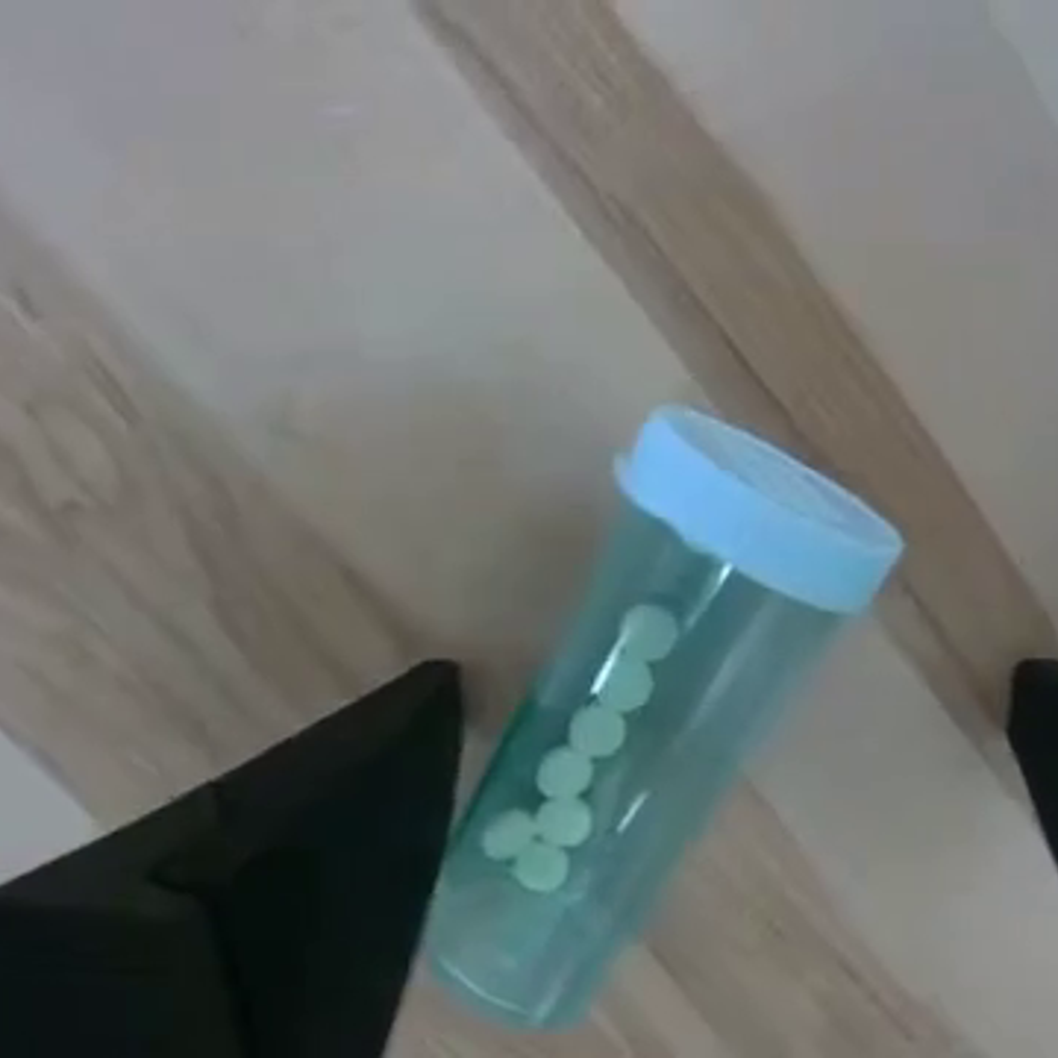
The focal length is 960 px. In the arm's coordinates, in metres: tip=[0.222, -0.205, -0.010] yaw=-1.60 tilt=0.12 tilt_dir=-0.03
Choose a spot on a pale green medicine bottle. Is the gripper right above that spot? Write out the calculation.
Pale green medicine bottle: pixel (750, 553)
Spot straight below the gripper: (741, 704)
Error right in the picture: about -0.002 m
Error up in the picture: about 0.022 m
Picture right, in the arm's axes = (cos(yaw), sin(yaw)) = (cos(-1.60), sin(-1.60)) = (-0.029, -1.000)
Picture up, in the arm's axes = (-sin(yaw), cos(yaw)) = (1.000, -0.029)
Move = error right * picture right + error up * picture up = -0.002 * (-0.029, -1.000) + 0.022 * (1.000, -0.029) = (0.022, 0.001) m
Goal = tip + move = (0.222, -0.205) + (0.022, 0.001) = (0.244, -0.204) m
Distance to move = sqrt(0.022^2 + 0.001^2) = 0.022 m
Lined up (within 0.02 m)? 0.022 >= 0.02, so no
